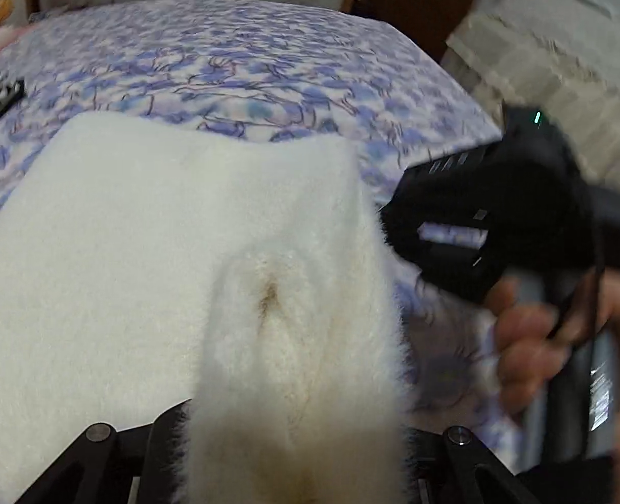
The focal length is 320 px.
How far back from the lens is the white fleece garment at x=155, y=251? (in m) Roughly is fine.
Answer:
0.17
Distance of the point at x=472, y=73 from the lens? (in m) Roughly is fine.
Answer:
1.19
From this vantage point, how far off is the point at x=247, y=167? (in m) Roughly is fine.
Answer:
0.21
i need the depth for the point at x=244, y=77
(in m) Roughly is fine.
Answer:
0.44
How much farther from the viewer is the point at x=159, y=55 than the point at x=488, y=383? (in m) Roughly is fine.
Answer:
0.23
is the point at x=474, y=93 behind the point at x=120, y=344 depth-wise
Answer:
yes
